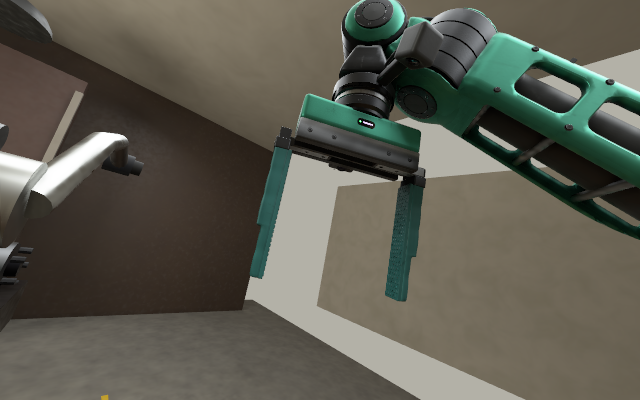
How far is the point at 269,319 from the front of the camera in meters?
4.121

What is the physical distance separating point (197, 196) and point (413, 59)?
4.247 metres

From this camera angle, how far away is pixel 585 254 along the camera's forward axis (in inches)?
116.02

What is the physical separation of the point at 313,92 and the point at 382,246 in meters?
3.501

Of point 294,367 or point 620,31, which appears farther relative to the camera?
point 294,367

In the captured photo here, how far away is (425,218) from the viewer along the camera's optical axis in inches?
177.39

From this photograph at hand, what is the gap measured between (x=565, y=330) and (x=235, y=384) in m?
3.960

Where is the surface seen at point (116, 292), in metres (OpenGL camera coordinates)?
(-2.773, -1.260, -3.117)

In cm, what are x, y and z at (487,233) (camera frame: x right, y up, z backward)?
(273.5, -54.7, -373.5)

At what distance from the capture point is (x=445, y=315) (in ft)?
12.531

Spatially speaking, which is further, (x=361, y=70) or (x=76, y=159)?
(x=76, y=159)

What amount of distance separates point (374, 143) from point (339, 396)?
9.411ft

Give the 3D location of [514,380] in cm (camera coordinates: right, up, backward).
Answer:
(260.9, -242.1, -306.8)

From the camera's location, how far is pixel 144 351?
2.397m

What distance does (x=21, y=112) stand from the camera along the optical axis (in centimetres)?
219.3

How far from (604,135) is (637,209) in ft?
0.221

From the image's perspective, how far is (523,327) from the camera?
3.149 metres

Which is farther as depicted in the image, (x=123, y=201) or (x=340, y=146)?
(x=123, y=201)

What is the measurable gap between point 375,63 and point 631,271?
4.435 meters

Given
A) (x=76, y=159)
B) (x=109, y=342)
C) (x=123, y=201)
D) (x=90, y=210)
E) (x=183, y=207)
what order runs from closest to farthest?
(x=76, y=159), (x=109, y=342), (x=90, y=210), (x=123, y=201), (x=183, y=207)

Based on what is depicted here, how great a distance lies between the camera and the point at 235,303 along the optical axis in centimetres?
425.1

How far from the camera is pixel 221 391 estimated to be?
2019 millimetres

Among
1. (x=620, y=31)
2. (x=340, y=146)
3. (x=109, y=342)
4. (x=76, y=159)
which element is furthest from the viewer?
(x=109, y=342)
